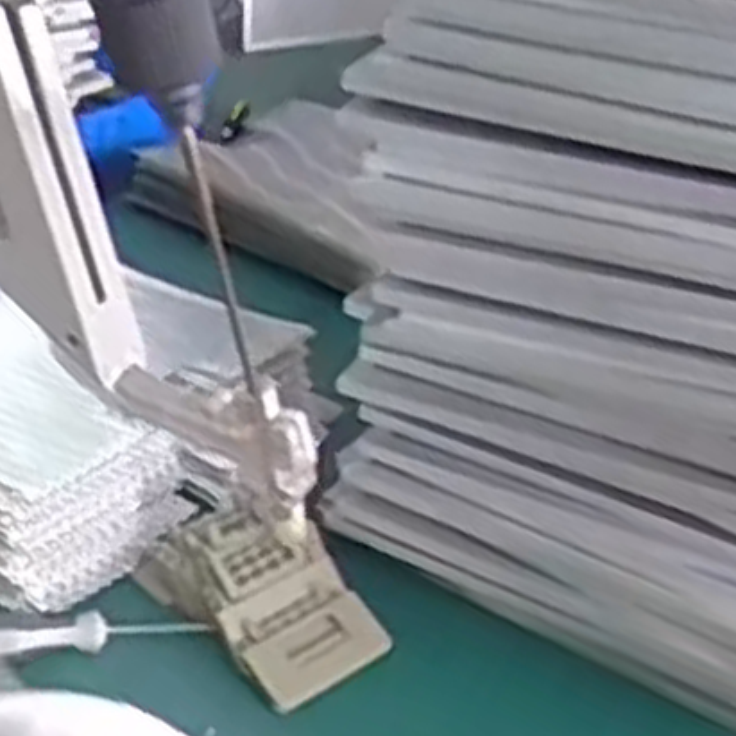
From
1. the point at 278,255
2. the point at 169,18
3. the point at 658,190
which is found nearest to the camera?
the point at 169,18

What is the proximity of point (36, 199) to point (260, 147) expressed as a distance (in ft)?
3.528

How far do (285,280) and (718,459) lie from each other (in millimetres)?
571

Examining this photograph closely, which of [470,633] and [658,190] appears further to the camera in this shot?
[470,633]

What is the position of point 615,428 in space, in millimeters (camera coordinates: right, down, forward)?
(129, 32, 698)

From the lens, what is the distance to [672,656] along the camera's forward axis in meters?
0.735

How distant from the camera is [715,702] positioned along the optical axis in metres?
0.744

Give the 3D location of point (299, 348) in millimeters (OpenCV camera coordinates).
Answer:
(-47, -14, 907)

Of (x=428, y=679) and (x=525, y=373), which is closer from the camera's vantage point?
(x=525, y=373)

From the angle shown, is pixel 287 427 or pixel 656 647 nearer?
pixel 287 427

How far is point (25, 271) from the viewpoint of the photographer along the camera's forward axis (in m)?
0.365

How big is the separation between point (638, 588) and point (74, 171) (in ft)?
1.541

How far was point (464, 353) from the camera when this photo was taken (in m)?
0.691

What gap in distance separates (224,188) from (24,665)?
23.59 inches

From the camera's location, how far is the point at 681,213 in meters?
0.602

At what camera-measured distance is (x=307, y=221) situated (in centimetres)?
118.5

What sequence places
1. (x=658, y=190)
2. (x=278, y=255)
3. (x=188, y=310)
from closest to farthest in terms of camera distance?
(x=658, y=190) → (x=188, y=310) → (x=278, y=255)

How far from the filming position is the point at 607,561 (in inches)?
28.99

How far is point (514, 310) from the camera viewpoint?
66.0cm

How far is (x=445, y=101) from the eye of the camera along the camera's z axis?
2.039 feet

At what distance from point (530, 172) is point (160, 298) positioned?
392 millimetres

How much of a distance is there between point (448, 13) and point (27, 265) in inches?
11.79

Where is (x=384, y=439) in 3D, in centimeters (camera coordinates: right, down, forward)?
(1.0, 4.3, 80.0)
